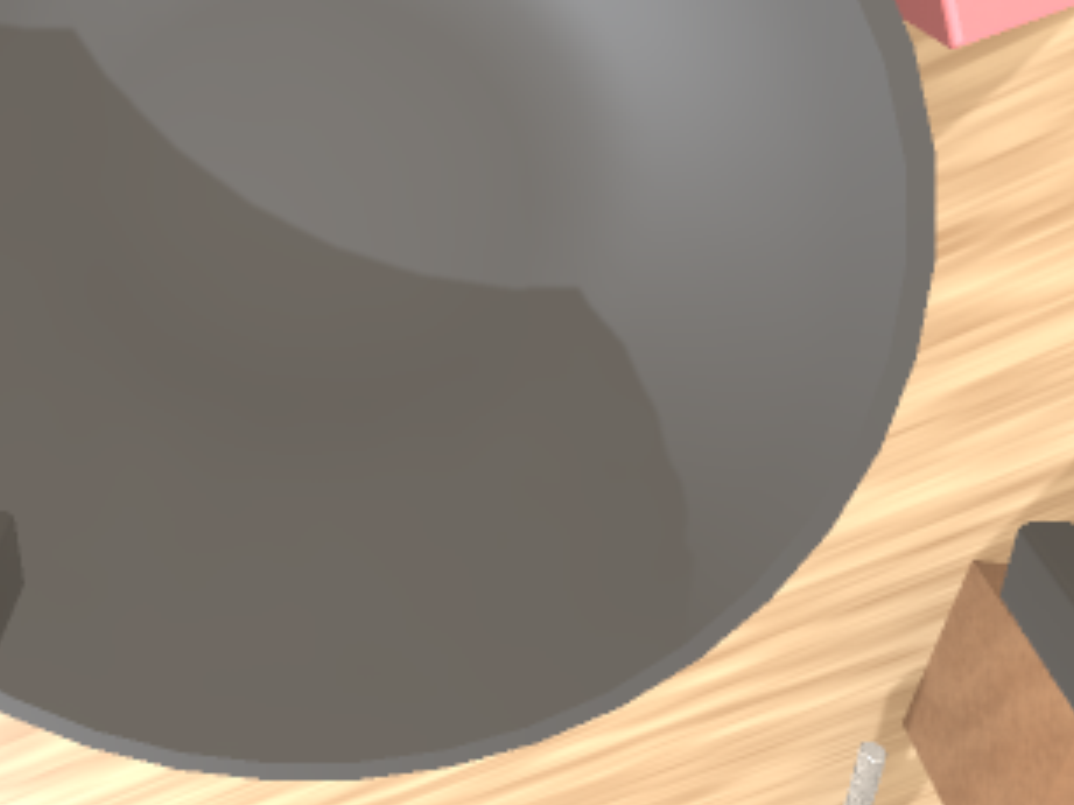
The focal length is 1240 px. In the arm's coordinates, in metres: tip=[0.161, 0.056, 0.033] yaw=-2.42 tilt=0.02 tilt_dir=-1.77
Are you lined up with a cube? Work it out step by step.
Cube: pixel (1037, 771)
Going straight down, the gripper lands at: (474, 282)
Error right in the picture ≈ 0.074 m
Error up in the picture ≈ -0.057 m
Picture right, in the arm's axes = (cos(yaw), sin(yaw)) = (cos(-2.42), sin(-2.42)) = (-0.751, -0.661)
Picture up, in the arm's axes = (-sin(yaw), cos(yaw)) = (0.661, -0.751)
Move = error right × picture right + error up × picture up = 0.074 × (-0.751, -0.661) + (-0.057) × (0.661, -0.751) = (-0.093, -0.006) m
New position = tip + move = (0.161, 0.056) + (-0.093, -0.006) = (0.068, 0.050) m
Length of the move = √((-0.093)² + (-0.006)²) = 0.093 m
Lined up (within 0.02 m)? 0.093 ≥ 0.02, so no
